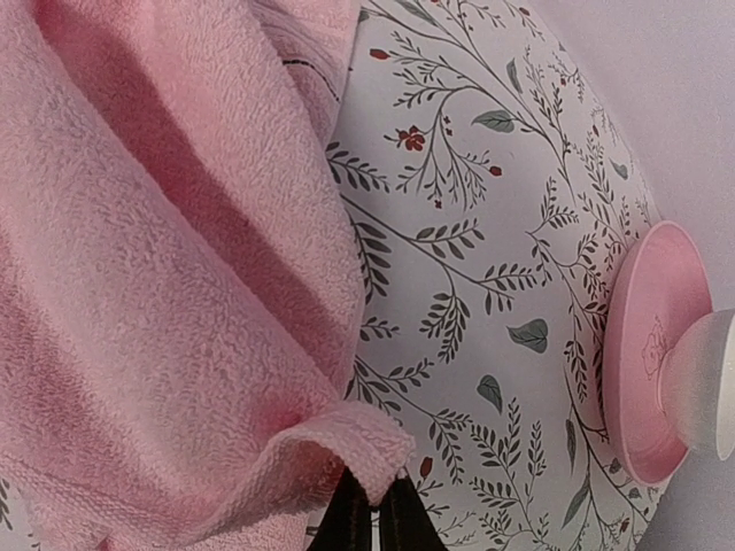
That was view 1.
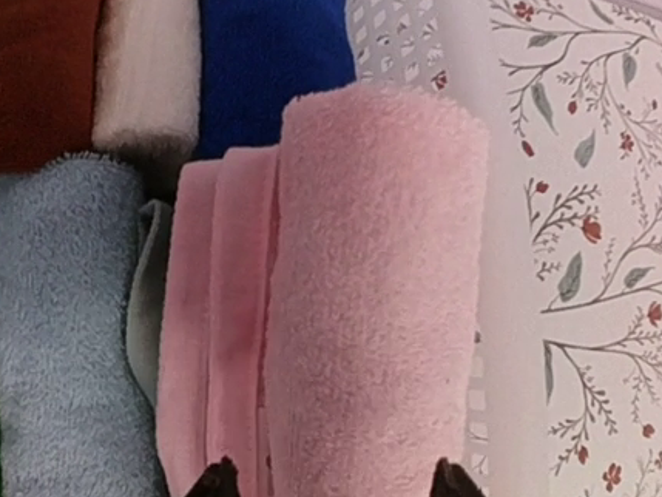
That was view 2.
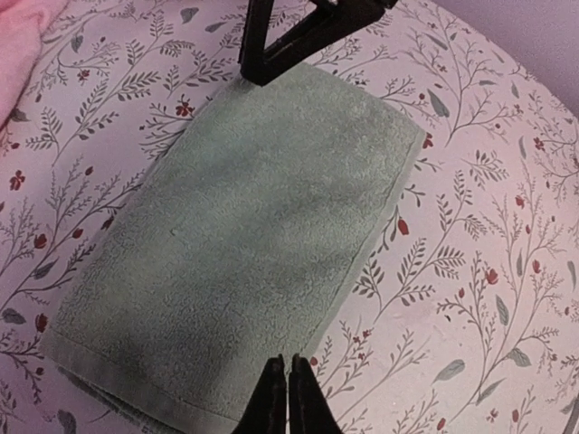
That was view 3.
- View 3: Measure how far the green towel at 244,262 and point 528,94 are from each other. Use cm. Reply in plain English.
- Approximately 37.9 cm.
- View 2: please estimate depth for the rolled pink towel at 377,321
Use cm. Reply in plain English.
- Roughly 11.7 cm from the viewpoint.
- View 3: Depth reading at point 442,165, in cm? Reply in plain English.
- That's 21.3 cm.
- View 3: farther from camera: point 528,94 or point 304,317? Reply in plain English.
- Point 528,94 is more distant.
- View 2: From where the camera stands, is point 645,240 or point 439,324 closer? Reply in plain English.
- Point 439,324, I think.
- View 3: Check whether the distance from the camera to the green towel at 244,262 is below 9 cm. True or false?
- False.
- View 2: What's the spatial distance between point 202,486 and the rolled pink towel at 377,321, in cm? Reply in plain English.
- ~5.3 cm
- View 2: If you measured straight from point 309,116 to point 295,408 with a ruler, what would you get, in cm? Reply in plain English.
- They're about 7.1 cm apart.
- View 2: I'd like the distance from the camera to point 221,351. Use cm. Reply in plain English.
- Its depth is about 13.8 cm.
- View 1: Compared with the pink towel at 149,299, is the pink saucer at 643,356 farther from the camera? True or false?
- True.
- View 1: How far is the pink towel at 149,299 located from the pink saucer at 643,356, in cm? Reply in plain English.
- The distance is about 30.1 cm.
